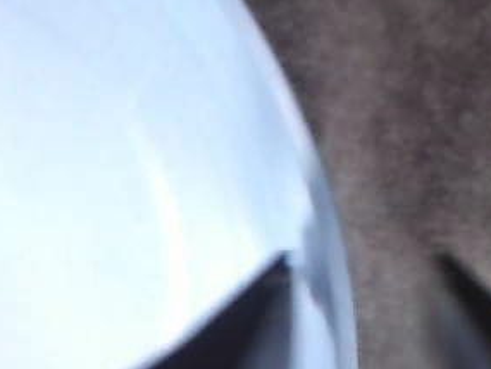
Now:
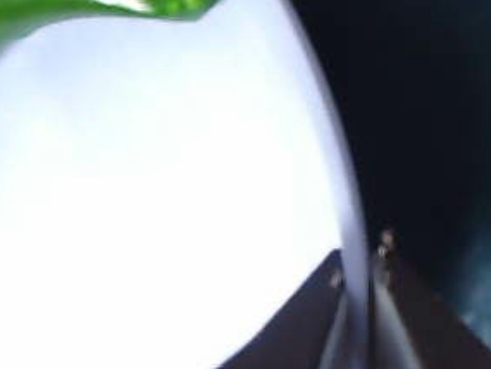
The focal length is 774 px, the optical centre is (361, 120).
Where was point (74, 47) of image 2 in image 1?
out of view
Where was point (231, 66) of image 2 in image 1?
out of view
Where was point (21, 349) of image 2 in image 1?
out of view
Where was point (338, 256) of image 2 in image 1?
on the gripper
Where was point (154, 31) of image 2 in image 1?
out of view
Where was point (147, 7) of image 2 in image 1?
out of view
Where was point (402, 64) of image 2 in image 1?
out of view
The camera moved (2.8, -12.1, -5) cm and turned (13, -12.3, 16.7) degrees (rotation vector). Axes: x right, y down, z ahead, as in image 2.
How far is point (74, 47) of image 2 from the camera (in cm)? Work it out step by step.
Same point in image 1: out of view, so can't triangulate
Estimated depth ≈ 16.9 cm
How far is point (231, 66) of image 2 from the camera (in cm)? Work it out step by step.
Same point in image 1: out of view, so can't triangulate
Estimated depth ≈ 15.1 cm
